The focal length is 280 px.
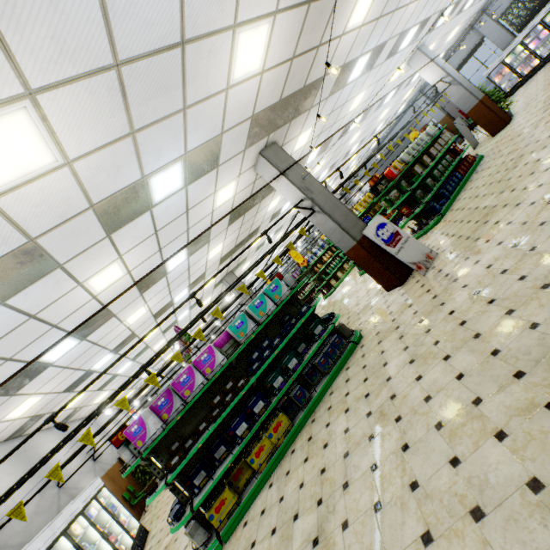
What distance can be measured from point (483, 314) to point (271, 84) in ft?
17.6

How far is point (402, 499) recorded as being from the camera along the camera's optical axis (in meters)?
2.51

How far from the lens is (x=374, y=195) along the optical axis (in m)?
9.42

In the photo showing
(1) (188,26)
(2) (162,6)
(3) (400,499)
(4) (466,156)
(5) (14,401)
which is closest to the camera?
(3) (400,499)

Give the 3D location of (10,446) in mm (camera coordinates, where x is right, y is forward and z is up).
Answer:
(-7883, 8203, -5114)

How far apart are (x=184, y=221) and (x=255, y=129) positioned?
106 inches

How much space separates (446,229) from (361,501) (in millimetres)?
7001

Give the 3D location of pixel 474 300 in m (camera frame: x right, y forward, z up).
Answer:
(2.88, 3.96, -0.36)

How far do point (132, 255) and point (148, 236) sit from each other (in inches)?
21.9

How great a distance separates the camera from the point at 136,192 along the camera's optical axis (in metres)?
4.60

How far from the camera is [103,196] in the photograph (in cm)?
411

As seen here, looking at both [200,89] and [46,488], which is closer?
[200,89]

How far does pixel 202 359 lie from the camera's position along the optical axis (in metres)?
5.30

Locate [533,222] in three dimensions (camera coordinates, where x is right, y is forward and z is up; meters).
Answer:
(4.02, 4.29, 0.82)

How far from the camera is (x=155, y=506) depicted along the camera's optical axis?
10336 mm

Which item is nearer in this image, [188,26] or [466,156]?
[188,26]

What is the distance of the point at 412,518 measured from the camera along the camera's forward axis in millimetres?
2312

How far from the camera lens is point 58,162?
3.19 metres

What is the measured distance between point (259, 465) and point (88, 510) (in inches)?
243

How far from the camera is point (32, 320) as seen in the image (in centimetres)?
497

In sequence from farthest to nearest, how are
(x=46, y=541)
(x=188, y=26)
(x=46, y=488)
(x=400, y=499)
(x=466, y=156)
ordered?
1. (x=466, y=156)
2. (x=46, y=488)
3. (x=46, y=541)
4. (x=188, y=26)
5. (x=400, y=499)

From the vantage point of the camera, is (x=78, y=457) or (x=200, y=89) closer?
(x=200, y=89)

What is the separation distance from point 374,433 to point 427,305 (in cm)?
258
